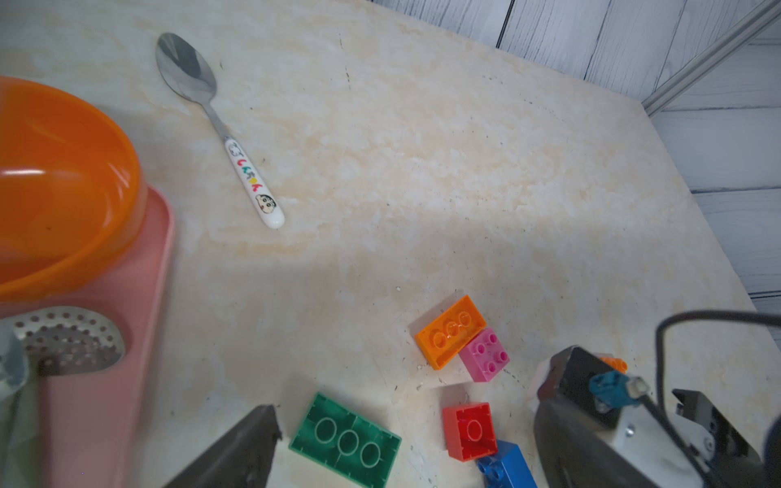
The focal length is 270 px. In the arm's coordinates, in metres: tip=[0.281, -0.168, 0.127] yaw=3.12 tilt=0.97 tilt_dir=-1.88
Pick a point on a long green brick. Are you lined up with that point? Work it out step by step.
Long green brick: at (344, 440)
Spot straight below the gripper: (342, 406)
Gap right in the picture: about 0.004 m
Gap up in the picture: about -0.018 m
Picture right, in the arm's axes = (cos(yaw), sin(yaw)) = (cos(3.12), sin(3.12)) = (-1.000, 0.022)
Picture up, in the arm's axes = (-sin(yaw), cos(yaw)) = (-0.022, -1.000)
Move = gap right * picture right + gap up * picture up = 0.004 * (-1.000, 0.022) + (-0.018) * (-0.022, -1.000) = (-0.004, 0.018) m
Target = tip + move = (0.281, -0.168) + (-0.004, 0.018) = (0.277, -0.150) m
Distance to move = sqrt((-0.004)^2 + 0.018^2) = 0.018 m
Lined up (within 0.02 m)? 0.018 < 0.02, so yes
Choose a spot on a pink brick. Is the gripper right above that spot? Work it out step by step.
Pink brick: at (483, 354)
Spot straight below the gripper: (342, 406)
Gap right in the picture: about 0.115 m
Gap up in the picture: about 0.035 m
Picture right, in the arm's axes = (cos(yaw), sin(yaw)) = (cos(3.12), sin(3.12)) = (-1.000, 0.022)
Picture up, in the arm's axes = (-sin(yaw), cos(yaw)) = (-0.022, -1.000)
Move = gap right * picture right + gap up * picture up = 0.115 * (-1.000, 0.022) + 0.035 * (-0.022, -1.000) = (-0.116, -0.032) m
Target = tip + move = (0.281, -0.168) + (-0.116, -0.032) = (0.165, -0.200) m
Distance to move = sqrt((-0.116)^2 + (-0.032)^2) = 0.120 m
Lined up (within 0.02 m)? 0.120 >= 0.02, so no
